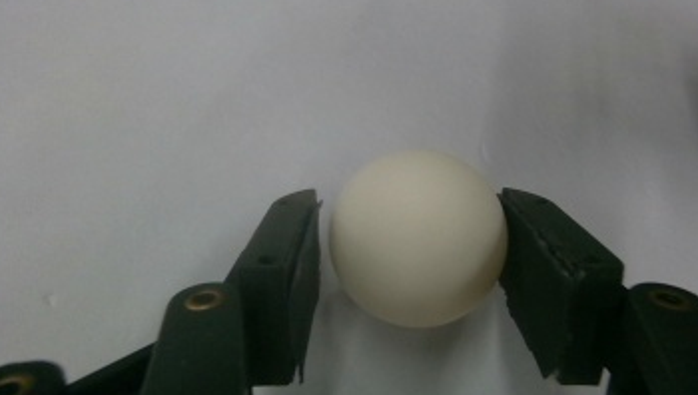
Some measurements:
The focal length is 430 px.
Tell me the distance between the camera and point <555, 220>.
Answer:
8 cm
what depth is point <501, 2> at
Answer:
20 cm
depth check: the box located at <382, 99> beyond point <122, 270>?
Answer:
not visible
